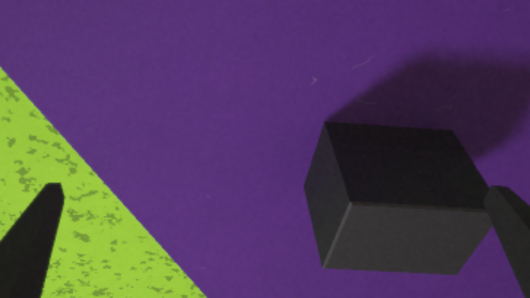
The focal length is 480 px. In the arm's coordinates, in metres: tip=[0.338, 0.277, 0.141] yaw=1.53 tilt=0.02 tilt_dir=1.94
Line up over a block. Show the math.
Block: at (394, 199)
Spot straight below the gripper: (250, 47)
Offset right in the picture ≈ 0.047 m
Offset up in the picture ≈ -0.035 m
Picture right, in the arm's axes = (cos(yaw), sin(yaw)) = (cos(1.53), sin(1.53)) = (0.041, 0.999)
Picture up, in the arm's axes = (-sin(yaw), cos(yaw)) = (-0.999, 0.041)
Move = offset right * picture right + offset up * picture up = 0.047 * (0.041, 0.999) + (-0.035) * (-0.999, 0.041) = (0.037, 0.046) m
Goal = tip + move = (0.338, 0.277) + (0.037, 0.046) = (0.375, 0.323) m
Length of the move = sqrt(0.037^2 + 0.046^2) = 0.059 m
Lined up before the move (within 0.02 m)? 0.059 >= 0.02, so no
